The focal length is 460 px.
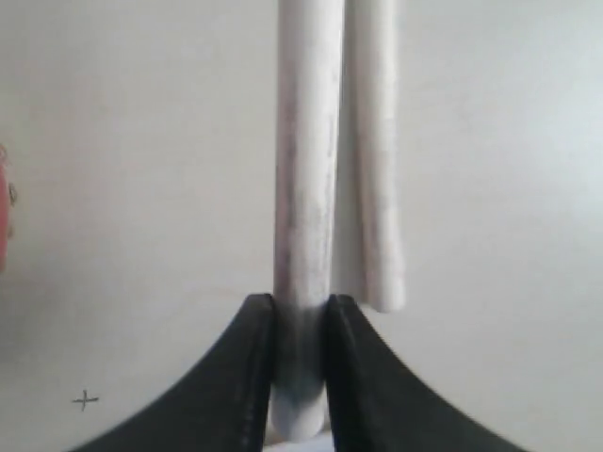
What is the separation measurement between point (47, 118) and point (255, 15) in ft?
0.259

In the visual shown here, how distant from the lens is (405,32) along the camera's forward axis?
176 millimetres

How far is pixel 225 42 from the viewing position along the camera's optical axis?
16.4 cm

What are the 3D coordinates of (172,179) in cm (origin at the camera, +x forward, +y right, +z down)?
(17.0, -4.6, -0.9)

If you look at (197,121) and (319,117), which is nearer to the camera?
(319,117)

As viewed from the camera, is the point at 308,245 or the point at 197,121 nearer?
the point at 308,245

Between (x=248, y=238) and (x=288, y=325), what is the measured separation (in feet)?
0.262

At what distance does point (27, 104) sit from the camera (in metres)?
0.156

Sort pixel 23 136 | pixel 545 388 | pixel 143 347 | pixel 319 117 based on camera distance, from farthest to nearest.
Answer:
1. pixel 545 388
2. pixel 143 347
3. pixel 23 136
4. pixel 319 117

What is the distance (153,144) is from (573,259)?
188 millimetres

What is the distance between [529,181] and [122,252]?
168 millimetres

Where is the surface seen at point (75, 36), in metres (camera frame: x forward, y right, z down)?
(0.154, -0.074, -0.056)

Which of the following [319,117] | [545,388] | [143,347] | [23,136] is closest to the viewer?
[319,117]

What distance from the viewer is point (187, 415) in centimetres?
6.6

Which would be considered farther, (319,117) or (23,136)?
(23,136)

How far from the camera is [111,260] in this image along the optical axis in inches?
6.74

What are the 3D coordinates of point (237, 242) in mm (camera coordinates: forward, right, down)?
(179, -24, 14)

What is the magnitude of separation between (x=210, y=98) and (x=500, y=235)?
13.4 centimetres

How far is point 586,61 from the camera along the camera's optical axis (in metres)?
0.194

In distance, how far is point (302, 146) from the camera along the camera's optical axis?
0.310 feet

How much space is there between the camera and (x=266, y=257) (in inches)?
7.19

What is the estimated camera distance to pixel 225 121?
16.9 centimetres

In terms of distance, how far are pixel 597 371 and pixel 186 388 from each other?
229 millimetres
